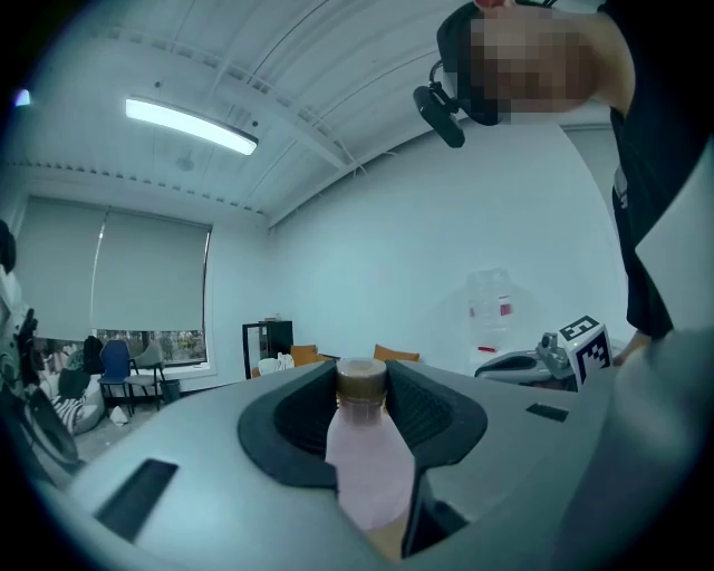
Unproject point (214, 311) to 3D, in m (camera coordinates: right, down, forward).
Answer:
(-2.238, 0.482, 2.118)

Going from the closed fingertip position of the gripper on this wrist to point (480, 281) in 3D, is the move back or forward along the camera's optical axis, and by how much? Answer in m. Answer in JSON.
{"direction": "forward", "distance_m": 0.766}

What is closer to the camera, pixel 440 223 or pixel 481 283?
pixel 481 283

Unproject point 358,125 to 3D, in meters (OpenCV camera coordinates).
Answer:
(0.002, -1.604, 1.356)

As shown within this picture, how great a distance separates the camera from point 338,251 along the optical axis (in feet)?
6.398

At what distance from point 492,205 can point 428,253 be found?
64.7cm

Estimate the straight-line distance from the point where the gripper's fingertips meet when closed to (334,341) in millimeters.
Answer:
1903

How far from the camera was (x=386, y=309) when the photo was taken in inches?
59.78

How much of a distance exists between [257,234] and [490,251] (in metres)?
3.441

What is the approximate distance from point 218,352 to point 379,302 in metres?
2.605

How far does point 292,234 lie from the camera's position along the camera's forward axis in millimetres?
2607

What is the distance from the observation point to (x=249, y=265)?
265.9 cm

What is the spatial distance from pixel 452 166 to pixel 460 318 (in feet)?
4.324

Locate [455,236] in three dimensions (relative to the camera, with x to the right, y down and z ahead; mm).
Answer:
(772, -349, 1201)

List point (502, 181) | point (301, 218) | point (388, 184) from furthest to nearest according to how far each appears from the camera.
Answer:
point (301, 218)
point (388, 184)
point (502, 181)

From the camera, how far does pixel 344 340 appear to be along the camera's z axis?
70.18 inches

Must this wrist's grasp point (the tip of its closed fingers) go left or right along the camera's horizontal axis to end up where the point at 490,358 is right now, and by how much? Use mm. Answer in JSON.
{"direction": "right", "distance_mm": 738}

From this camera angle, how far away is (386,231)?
62.47 inches

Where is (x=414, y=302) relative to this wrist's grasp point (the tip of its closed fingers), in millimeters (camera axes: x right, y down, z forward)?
(465, 133, 1259)

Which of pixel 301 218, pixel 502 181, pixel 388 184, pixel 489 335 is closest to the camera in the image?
pixel 489 335

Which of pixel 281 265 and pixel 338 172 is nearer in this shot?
pixel 338 172

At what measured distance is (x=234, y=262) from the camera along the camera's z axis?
2460 mm

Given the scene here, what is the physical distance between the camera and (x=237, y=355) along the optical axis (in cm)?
226.2

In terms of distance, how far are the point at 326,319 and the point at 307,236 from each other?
1229 millimetres

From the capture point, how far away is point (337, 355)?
1827 mm

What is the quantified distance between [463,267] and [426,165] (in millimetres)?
1040
